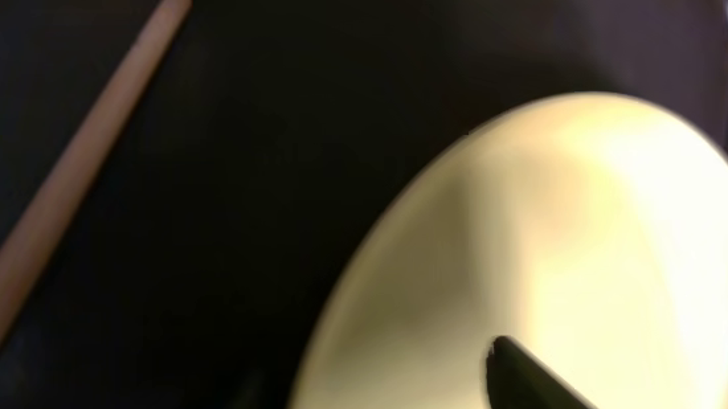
Compare the depth of point 15,175 and point 641,219; which is closer to the camera?
Answer: point 15,175
Tell me how far into the scene point 706,201 sits, measured from the camera. Measure in inches. No need to be exact.
Answer: 6 inches
Camera-to-point 32,269 range in inches? No need to be exact.
Answer: 3 inches
Looking at this photo, what's the depth of point 320,189 in inches? No need to be exact.
Answer: 4 inches
Point 351,143 — depth in inches? No need to be exact.
Answer: 4 inches
